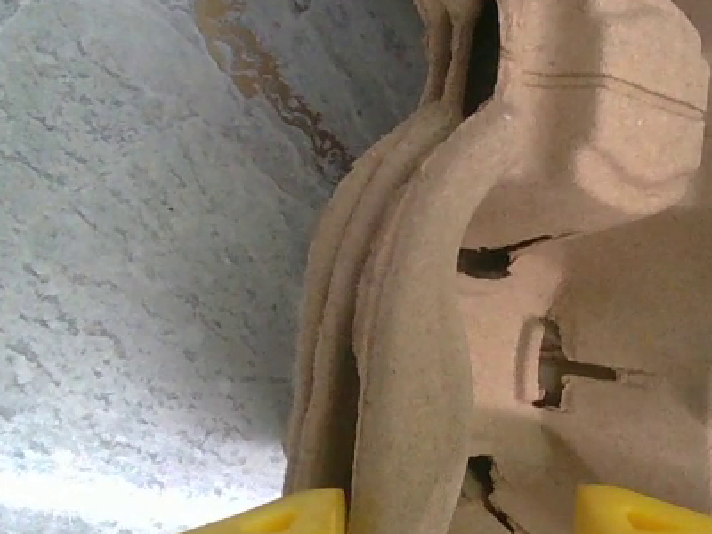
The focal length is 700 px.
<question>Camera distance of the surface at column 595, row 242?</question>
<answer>15.4 cm</answer>
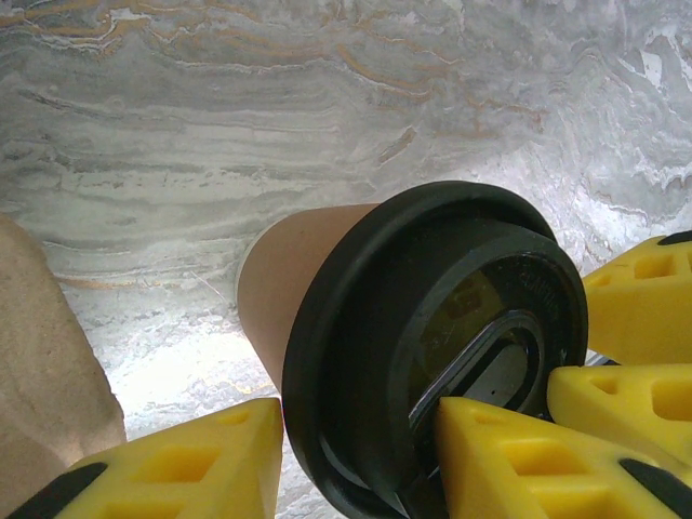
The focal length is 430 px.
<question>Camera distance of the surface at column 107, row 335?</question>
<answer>14.6 cm</answer>
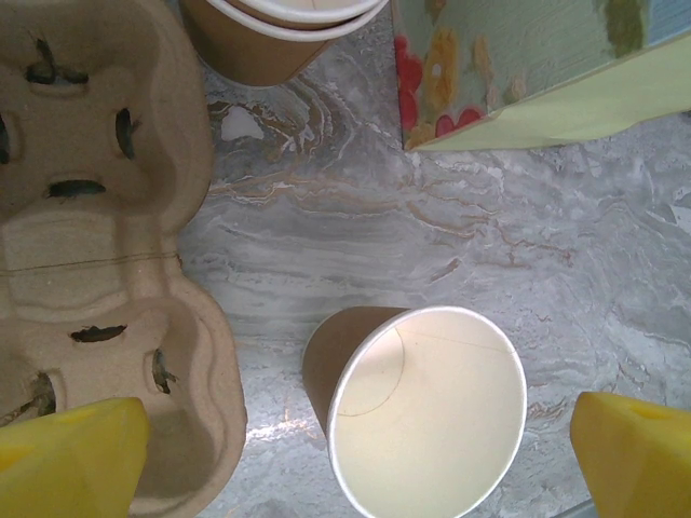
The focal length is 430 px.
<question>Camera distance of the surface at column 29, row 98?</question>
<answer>17.4 cm</answer>
